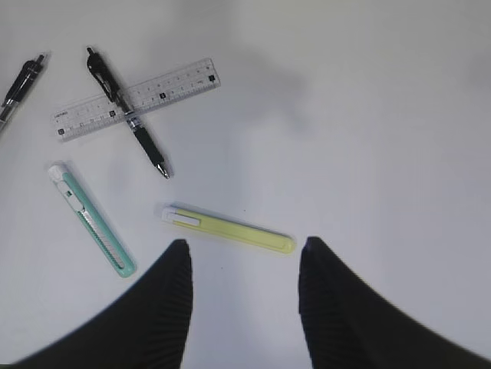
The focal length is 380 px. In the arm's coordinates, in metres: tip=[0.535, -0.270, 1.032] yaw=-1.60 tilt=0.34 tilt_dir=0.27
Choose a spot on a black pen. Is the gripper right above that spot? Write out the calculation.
Black pen: pixel (96, 65)
Going straight down, the gripper lands at: (264, 172)
Error right in the picture: about -0.161 m
Error up in the picture: about 0.100 m
Picture right, in the arm's axes = (cos(yaw), sin(yaw)) = (cos(-1.60), sin(-1.60)) = (-0.029, -1.000)
Picture up, in the arm's axes = (-sin(yaw), cos(yaw)) = (1.000, -0.029)
Move = error right * picture right + error up * picture up = -0.161 * (-0.029, -1.000) + 0.100 * (1.000, -0.029) = (0.105, 0.158) m
New position = tip + move = (0.535, -0.270) + (0.105, 0.158) = (0.640, -0.112) m
Length of the move = sqrt(0.105^2 + 0.158^2) = 0.190 m
Lined up (within 0.02 m)? 0.190 >= 0.02, so no
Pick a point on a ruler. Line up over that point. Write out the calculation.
Ruler: pixel (82, 118)
Going straight down, the gripper lands at: (264, 172)
Error right in the picture: about -0.171 m
Error up in the picture: about 0.050 m
Picture right, in the arm's axes = (cos(yaw), sin(yaw)) = (cos(-1.60), sin(-1.60)) = (-0.029, -1.000)
Picture up, in the arm's axes = (-sin(yaw), cos(yaw)) = (1.000, -0.029)
Move = error right * picture right + error up * picture up = -0.171 * (-0.029, -1.000) + 0.050 * (1.000, -0.029) = (0.055, 0.170) m
New position = tip + move = (0.535, -0.270) + (0.055, 0.170) = (0.590, -0.100) m
Length of the move = sqrt(0.055^2 + 0.170^2) = 0.179 m
Lined up before moving (within 0.02 m)? 0.179 >= 0.02, so no
